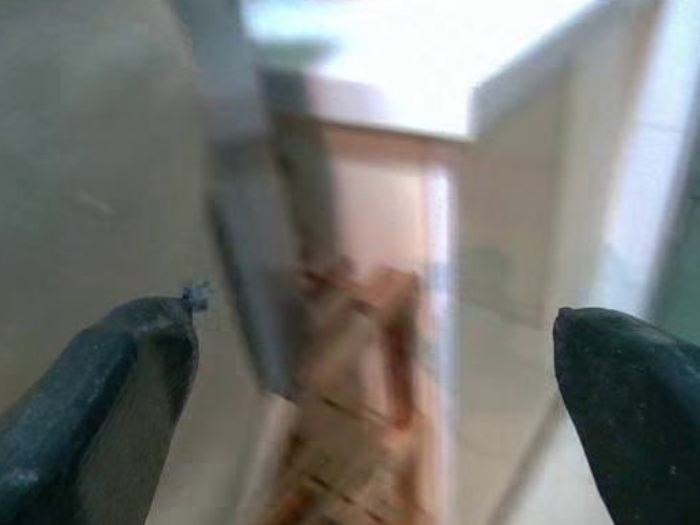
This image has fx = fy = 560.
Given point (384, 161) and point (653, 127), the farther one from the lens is point (653, 127).
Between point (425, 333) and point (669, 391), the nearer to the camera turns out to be point (669, 391).
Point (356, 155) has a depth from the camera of 42.3cm.
